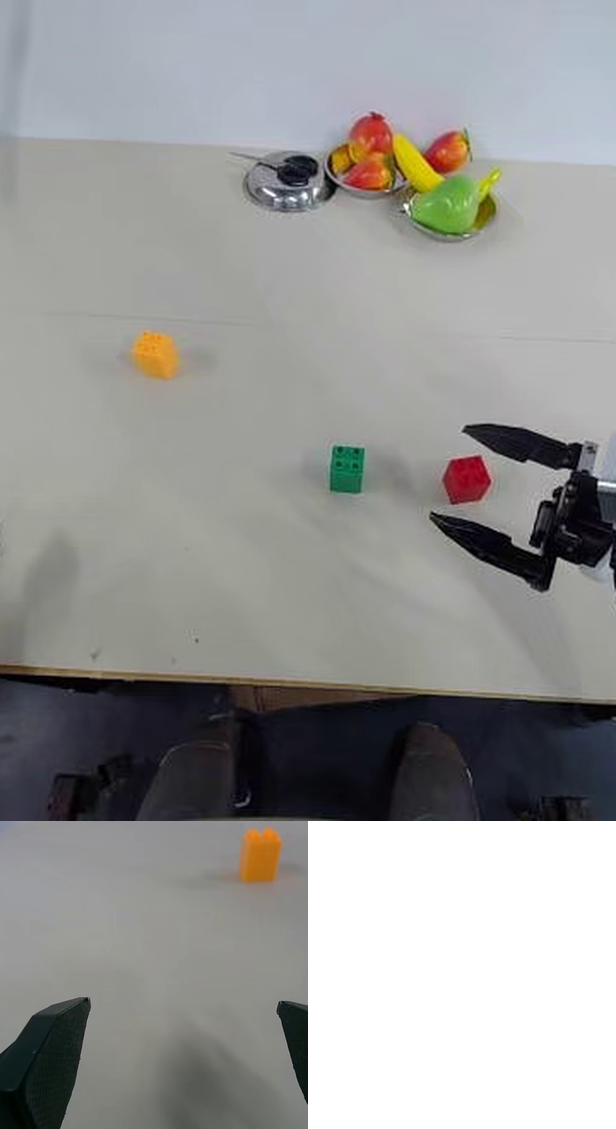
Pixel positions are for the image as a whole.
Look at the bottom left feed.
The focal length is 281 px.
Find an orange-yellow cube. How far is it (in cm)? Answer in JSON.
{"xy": [260, 855], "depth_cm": 26.1}
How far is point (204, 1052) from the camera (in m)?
0.13
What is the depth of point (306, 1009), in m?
0.09
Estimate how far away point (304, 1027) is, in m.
0.08
